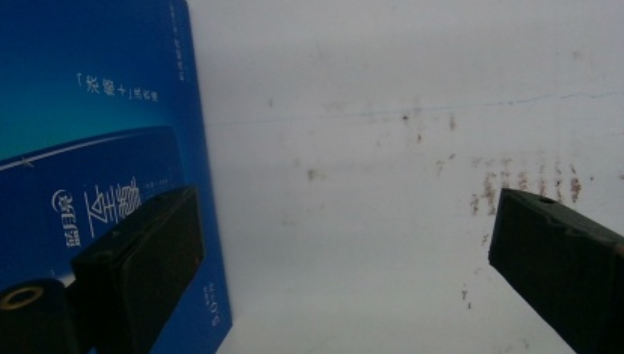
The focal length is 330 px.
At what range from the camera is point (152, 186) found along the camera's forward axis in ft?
0.557

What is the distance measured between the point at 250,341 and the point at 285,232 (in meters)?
0.098

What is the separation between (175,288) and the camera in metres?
0.078

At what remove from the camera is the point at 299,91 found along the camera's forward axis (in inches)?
9.09

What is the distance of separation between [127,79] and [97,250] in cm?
12.2

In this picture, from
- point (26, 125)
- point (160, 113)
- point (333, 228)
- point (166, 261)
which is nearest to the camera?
point (166, 261)

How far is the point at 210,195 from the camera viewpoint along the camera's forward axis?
0.792ft

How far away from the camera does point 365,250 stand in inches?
9.60

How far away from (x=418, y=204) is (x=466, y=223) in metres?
0.037

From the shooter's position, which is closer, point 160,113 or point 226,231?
point 160,113

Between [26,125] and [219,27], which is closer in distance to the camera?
[26,125]

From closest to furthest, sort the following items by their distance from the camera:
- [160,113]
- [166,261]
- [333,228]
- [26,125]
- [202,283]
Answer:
1. [166,261]
2. [26,125]
3. [160,113]
4. [202,283]
5. [333,228]

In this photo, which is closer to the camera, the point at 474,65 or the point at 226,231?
the point at 474,65

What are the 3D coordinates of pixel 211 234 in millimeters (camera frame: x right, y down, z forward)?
(-74, 42, 241)

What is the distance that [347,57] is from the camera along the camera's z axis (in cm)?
22.4

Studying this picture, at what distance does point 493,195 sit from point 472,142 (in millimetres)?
41

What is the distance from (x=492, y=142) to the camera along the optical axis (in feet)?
0.732

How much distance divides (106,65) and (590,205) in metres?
0.300

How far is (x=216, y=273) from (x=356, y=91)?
0.165m

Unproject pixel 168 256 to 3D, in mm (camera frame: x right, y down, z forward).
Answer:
(-33, 18, 74)

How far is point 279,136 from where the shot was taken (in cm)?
23.7

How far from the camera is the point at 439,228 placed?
0.236 m

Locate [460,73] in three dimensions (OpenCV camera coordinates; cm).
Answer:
(9.9, -7.0, 21.8)
